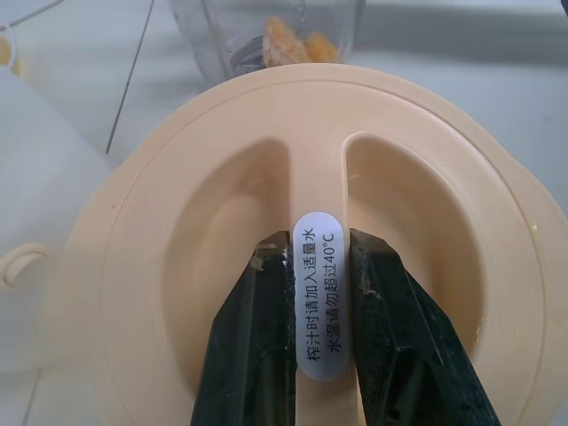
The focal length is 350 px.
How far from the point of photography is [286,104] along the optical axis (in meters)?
0.110

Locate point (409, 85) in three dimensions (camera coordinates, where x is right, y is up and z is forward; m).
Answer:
(0.041, 0.042, 0.113)

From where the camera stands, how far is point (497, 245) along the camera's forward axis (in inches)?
3.71

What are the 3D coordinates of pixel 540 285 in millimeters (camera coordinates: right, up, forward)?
(67, -18, 91)

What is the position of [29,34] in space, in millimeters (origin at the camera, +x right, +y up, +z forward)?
(-238, 171, 328)

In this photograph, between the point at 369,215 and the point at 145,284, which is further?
the point at 369,215

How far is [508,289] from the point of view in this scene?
9.1 cm

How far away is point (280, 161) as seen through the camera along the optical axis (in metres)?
0.108

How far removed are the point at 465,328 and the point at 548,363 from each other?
2.0 cm

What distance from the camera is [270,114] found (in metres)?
0.109

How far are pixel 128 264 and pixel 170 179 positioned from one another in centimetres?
2.7

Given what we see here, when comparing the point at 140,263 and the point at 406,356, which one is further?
the point at 140,263

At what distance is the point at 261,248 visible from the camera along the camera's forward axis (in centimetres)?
8.7

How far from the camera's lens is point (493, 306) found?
0.090 m

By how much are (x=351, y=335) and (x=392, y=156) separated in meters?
0.056

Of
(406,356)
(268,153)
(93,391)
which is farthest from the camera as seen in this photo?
(268,153)

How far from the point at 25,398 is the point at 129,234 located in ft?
0.562

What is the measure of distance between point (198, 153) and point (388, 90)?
6.3 centimetres

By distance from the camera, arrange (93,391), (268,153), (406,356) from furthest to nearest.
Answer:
1. (268,153)
2. (93,391)
3. (406,356)

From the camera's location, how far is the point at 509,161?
10.4cm

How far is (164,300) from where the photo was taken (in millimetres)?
96

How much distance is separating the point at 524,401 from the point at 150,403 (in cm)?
9.1

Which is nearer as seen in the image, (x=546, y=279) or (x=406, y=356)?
(x=406, y=356)
